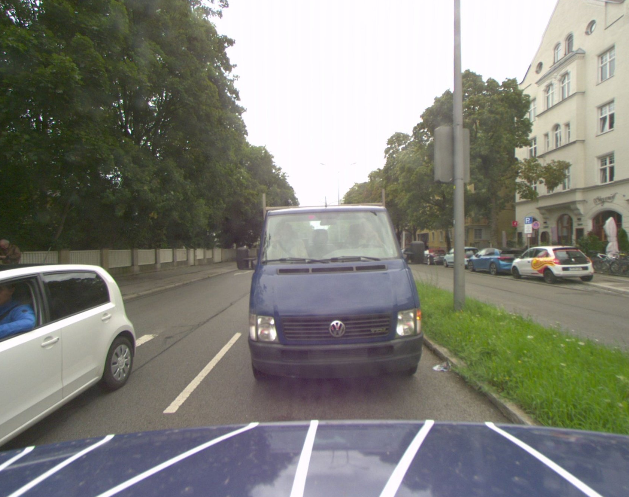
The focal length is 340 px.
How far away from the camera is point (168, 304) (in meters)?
10.8

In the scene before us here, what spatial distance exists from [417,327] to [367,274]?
0.77 meters

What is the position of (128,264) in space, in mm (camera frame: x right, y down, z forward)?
(-10450, 893, 19114)

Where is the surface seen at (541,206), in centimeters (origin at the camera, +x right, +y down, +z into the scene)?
(1920, -353, 2887)

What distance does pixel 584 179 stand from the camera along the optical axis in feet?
81.1

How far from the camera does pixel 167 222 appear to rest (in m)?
23.5

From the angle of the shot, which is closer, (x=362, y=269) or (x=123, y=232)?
(x=362, y=269)

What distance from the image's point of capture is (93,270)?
53.0 feet

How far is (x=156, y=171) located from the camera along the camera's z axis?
14119mm

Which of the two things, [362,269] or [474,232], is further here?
[474,232]

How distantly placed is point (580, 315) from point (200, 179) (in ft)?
54.3

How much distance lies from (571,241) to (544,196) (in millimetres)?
4433

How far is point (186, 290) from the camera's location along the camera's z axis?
1443 cm

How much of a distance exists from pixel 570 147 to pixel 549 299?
2108 centimetres

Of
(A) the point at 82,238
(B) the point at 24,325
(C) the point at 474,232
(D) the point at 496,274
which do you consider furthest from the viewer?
(C) the point at 474,232

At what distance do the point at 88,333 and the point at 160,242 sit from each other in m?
22.9

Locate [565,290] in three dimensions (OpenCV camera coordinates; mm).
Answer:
(9617, 1622, 13088)

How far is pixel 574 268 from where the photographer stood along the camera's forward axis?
44.6ft

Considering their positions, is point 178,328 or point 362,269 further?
point 178,328

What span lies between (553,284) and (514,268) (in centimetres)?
277

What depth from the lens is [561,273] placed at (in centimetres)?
1367

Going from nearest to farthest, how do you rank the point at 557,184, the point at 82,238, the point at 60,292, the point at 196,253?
the point at 60,292 → the point at 82,238 → the point at 557,184 → the point at 196,253

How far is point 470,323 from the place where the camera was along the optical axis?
5.62 m
